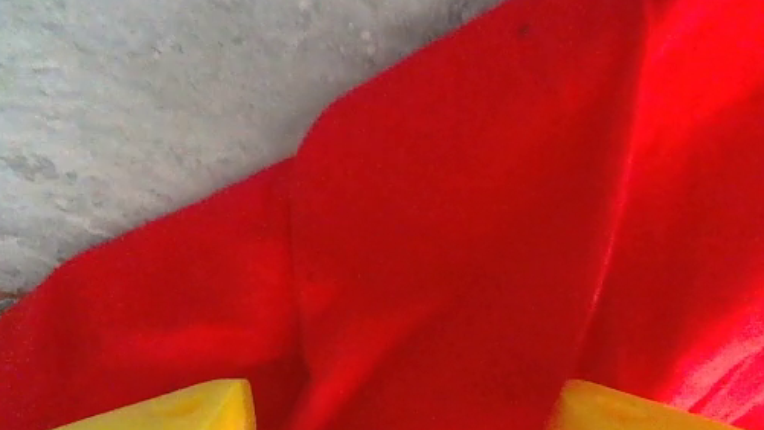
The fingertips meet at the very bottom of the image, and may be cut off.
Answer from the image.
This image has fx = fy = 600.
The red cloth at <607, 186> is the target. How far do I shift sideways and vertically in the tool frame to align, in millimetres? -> 31 to the right / 34 up
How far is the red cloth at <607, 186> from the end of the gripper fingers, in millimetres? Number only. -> 47
